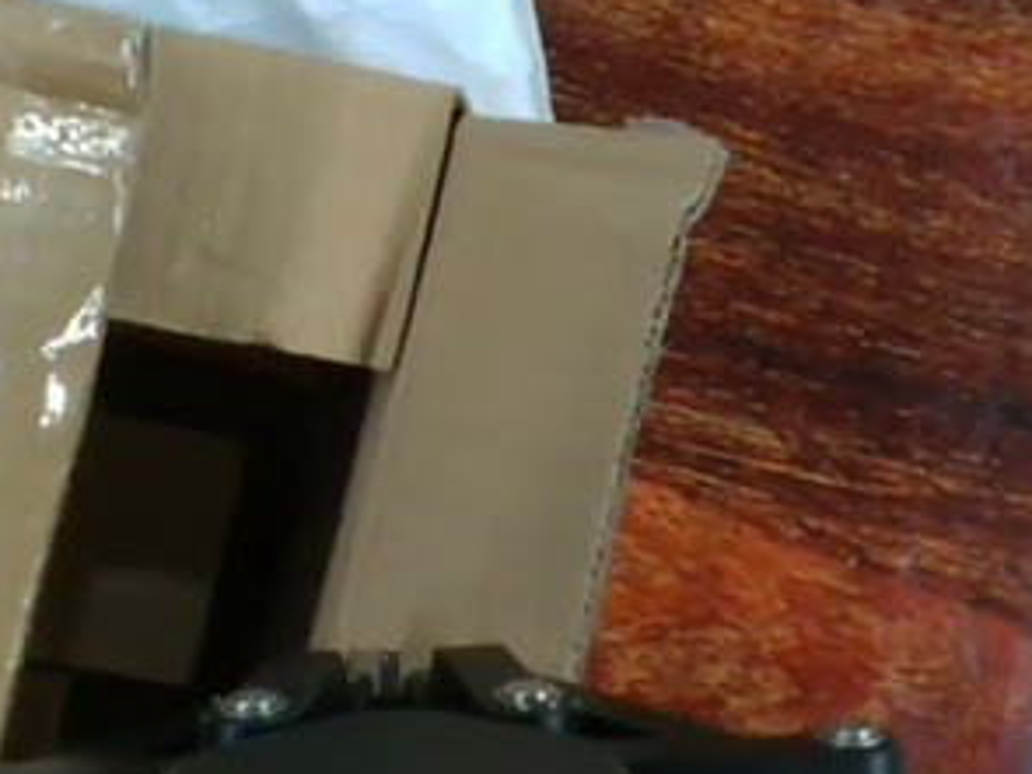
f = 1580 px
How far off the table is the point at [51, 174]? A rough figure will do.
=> 16 cm
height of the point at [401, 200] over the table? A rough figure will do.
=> 15 cm
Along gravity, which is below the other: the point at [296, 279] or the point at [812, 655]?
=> the point at [812, 655]
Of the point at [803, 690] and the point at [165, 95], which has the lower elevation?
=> the point at [803, 690]
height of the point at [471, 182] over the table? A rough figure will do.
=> 16 cm
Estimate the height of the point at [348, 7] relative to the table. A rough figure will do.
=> 5 cm
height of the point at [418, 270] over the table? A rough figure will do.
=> 15 cm
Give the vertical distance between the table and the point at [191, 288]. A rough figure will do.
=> 15 cm
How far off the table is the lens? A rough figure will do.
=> 44 cm
